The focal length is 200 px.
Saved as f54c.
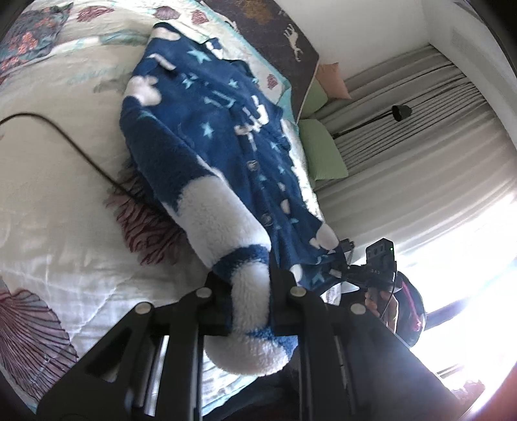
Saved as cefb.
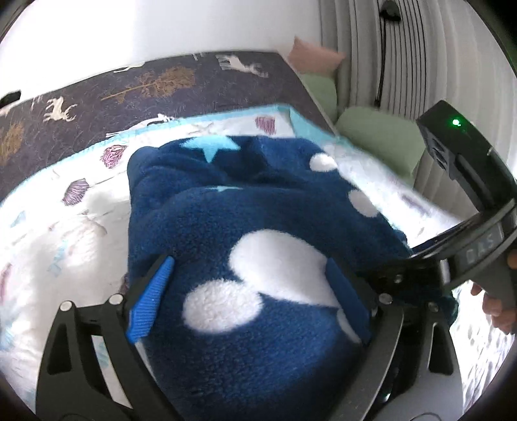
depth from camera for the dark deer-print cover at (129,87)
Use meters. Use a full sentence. The distance from the camera to the dark deer-print cover at (129,87) is 0.662 m.
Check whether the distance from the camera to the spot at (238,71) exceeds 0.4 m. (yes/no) yes
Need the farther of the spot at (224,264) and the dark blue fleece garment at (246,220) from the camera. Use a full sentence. When the spot at (224,264) and the dark blue fleece garment at (246,220) are compared by camera distance, the farther is the dark blue fleece garment at (246,220).
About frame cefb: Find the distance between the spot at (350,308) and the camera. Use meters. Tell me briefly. The depth of the spot at (350,308) is 0.075 m.
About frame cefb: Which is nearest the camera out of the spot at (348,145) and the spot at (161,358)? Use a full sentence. Looking at the spot at (348,145) and the spot at (161,358), what sits nearer the lens is the spot at (161,358).
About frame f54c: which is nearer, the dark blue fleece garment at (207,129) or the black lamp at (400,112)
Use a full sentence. Between the dark blue fleece garment at (207,129) and the black lamp at (400,112), the lens is nearest to the dark blue fleece garment.
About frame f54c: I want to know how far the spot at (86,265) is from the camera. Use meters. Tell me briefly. The spot at (86,265) is at a depth of 0.097 m.
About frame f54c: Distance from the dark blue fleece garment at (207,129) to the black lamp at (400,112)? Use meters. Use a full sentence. A string stretched from the black lamp at (400,112) to the dark blue fleece garment at (207,129) would measure 1.426 m.
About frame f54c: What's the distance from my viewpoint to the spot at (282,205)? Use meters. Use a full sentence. From where the picture was taken, the spot at (282,205) is about 0.301 m away.
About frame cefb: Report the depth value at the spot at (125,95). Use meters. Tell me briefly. The spot at (125,95) sits 0.643 m from the camera.
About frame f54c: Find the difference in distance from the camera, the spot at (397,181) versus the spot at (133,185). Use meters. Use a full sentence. The depth gap between the spot at (133,185) and the farther spot at (397,181) is 1.014 m.
